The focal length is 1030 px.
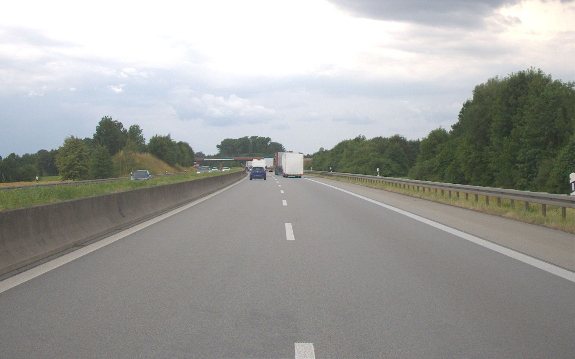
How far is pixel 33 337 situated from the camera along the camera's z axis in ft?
29.6

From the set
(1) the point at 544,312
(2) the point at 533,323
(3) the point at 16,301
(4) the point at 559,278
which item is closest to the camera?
(2) the point at 533,323

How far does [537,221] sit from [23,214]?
15.5 m

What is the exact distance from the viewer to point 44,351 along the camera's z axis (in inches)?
326

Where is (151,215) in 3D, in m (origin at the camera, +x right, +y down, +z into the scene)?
(-3.67, 1.07, 28.05)

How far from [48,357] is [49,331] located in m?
1.20

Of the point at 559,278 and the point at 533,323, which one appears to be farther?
the point at 559,278

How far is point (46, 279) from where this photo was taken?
13488mm

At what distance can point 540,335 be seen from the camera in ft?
29.9

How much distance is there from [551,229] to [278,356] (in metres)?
17.1

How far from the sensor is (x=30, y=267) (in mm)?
14949

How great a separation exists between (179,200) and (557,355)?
28.3 m

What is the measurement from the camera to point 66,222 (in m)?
18.2

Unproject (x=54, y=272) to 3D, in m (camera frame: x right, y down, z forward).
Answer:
(-3.22, 1.34, 14.29)

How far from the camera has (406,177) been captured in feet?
199

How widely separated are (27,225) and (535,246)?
918 centimetres

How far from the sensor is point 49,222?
1705cm

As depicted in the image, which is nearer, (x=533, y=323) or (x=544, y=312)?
(x=533, y=323)

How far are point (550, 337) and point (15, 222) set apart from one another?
8647 mm

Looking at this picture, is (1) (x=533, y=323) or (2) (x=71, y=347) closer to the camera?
(2) (x=71, y=347)

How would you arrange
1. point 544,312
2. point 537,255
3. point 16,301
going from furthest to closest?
point 537,255
point 16,301
point 544,312

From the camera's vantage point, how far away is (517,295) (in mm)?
11942

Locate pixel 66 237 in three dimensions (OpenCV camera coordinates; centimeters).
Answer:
(-379, 106, 1774)
